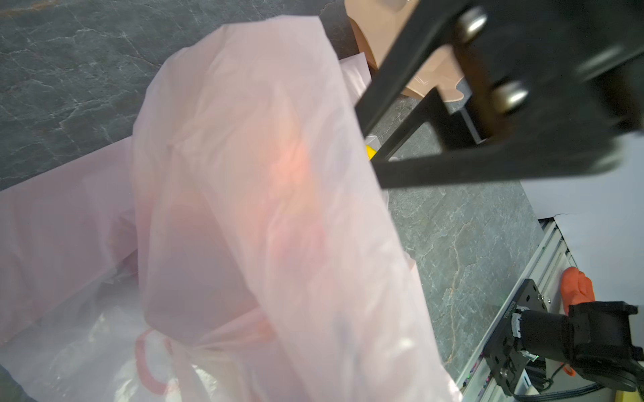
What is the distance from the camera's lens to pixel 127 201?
0.188 metres

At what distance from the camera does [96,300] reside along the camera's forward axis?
16.7 centimetres

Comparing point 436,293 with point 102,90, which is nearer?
point 102,90

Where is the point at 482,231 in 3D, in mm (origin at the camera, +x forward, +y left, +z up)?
(406, -281, -57)

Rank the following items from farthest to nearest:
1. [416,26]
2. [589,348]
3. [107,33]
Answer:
[589,348] > [107,33] > [416,26]

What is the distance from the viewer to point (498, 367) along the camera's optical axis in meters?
0.334

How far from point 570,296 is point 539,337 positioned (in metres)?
0.210

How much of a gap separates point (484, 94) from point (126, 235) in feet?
0.804

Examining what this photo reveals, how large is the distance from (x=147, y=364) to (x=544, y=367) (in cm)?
56.7

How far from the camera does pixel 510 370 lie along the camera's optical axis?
33.9 cm

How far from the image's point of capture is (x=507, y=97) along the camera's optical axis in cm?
5.9

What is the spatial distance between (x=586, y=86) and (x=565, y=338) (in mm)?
440

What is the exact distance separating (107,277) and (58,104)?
0.452 feet

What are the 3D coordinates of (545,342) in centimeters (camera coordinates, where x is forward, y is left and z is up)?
(33.4, -32.4, -20.1)

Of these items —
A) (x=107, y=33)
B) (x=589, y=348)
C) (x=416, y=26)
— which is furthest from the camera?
(x=589, y=348)

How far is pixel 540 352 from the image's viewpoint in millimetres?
343

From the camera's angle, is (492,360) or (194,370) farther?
(492,360)

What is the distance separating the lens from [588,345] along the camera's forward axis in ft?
0.939

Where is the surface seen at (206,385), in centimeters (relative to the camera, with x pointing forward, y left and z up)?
(18.1, 9.5, -14.0)

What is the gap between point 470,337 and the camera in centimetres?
33.3

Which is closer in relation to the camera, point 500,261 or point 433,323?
point 433,323

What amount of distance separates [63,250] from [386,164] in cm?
23.6

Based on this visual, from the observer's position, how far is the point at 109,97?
199 millimetres
